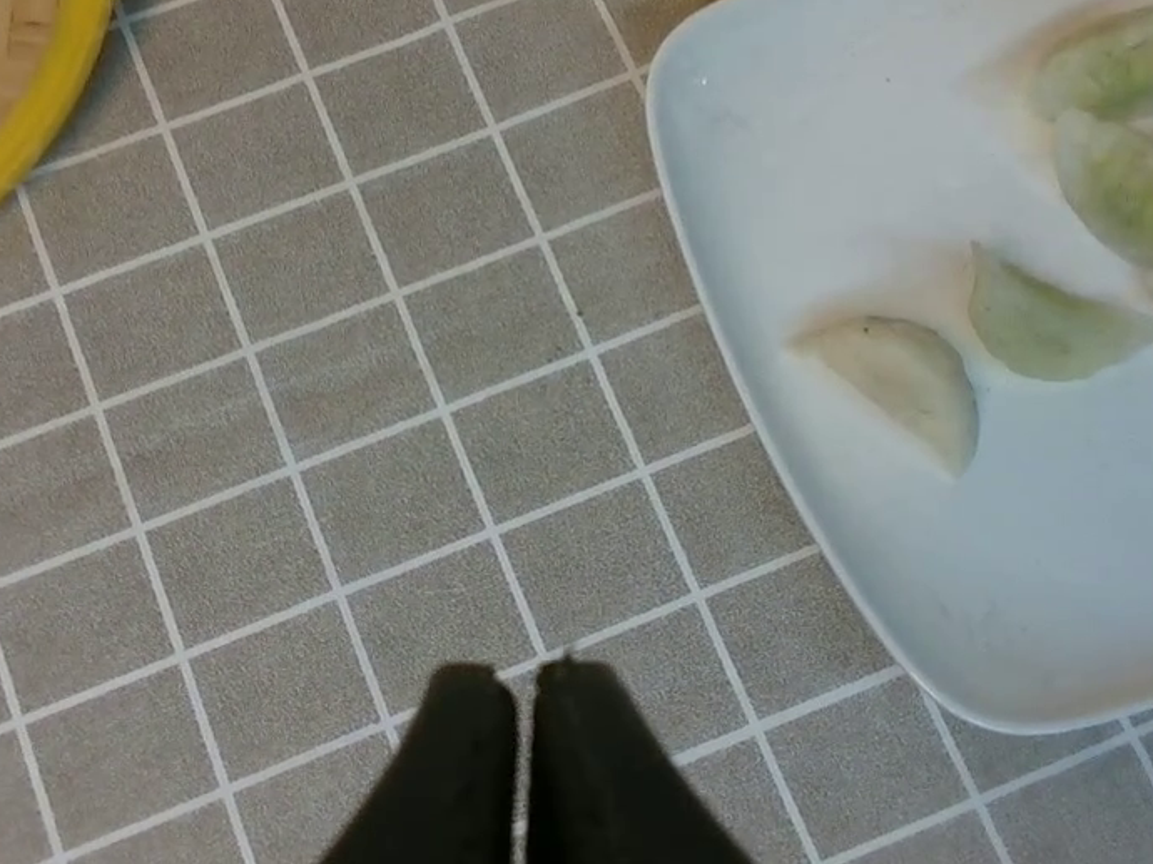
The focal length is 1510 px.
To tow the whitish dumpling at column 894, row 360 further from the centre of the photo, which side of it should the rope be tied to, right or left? right
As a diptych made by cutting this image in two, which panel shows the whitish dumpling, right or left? right
